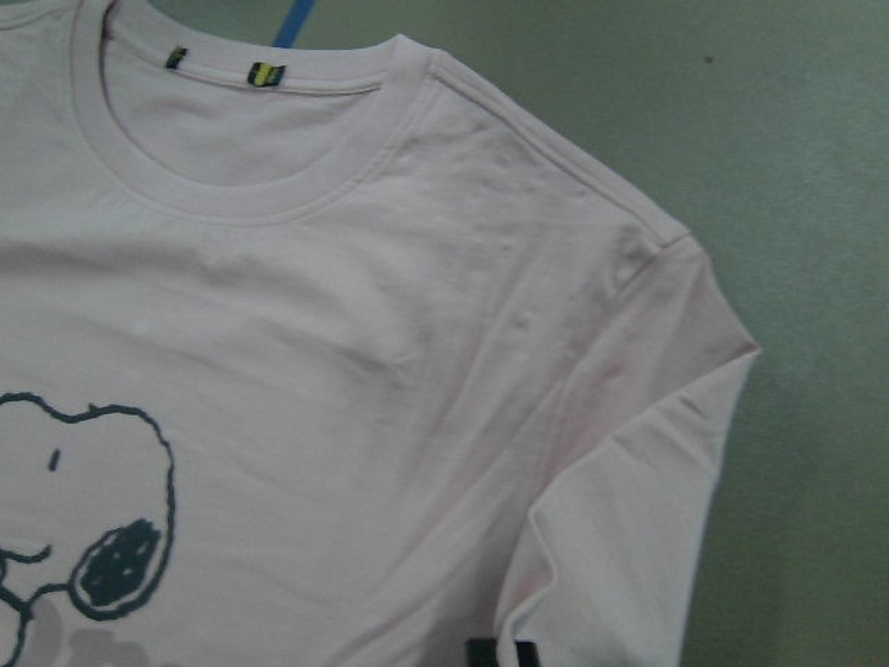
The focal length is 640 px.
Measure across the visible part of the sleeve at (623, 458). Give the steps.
Actual size ≈ 5.7 cm
Edge pixels: (551, 439), (715, 482)
Apparent size = √((715 − 551)² + (482 − 439)²) = 170 px
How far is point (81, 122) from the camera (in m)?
0.310
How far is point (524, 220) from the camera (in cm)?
26.2
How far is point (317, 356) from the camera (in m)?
0.260
